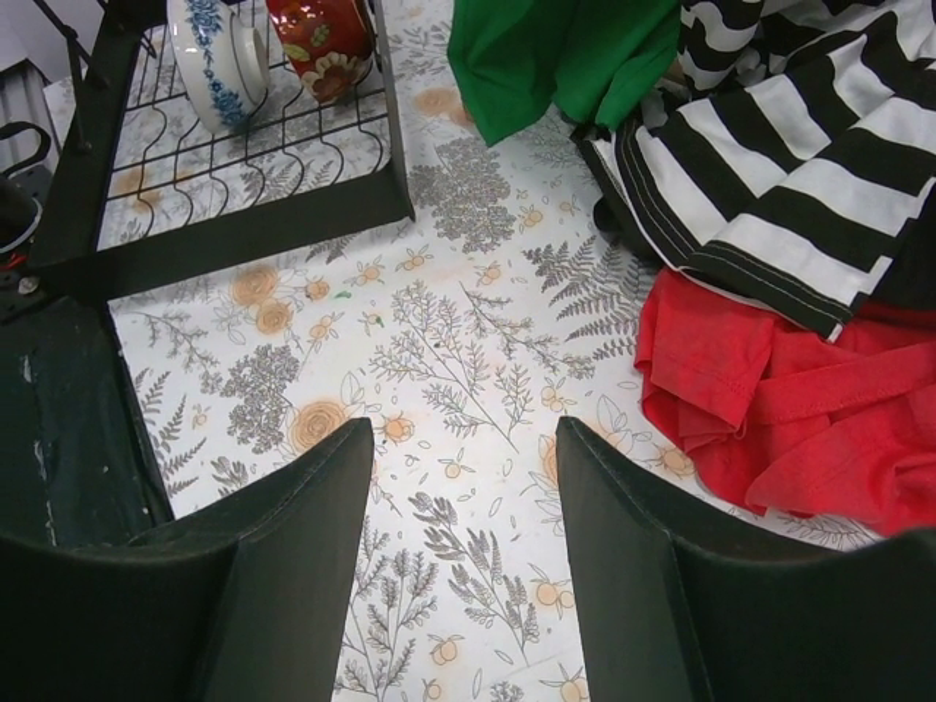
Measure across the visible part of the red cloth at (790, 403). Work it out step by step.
Actual span ≈ 8.7 cm
Endpoints: (773, 506), (803, 330)
Apparent span = √((803 − 773)² + (506 − 330)²) = 179 px
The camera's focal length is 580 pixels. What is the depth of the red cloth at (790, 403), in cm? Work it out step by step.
Distance = focal length × actual span ÷ apparent span = 580 × 8.7 ÷ 179 = 28.2 cm
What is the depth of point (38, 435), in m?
0.423
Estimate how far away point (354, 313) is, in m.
0.425
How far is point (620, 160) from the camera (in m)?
0.375
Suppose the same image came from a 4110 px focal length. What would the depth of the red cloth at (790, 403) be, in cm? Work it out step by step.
Distance = focal length × actual span ÷ apparent span = 4110 × 8.7 ÷ 179 = 199.8 cm
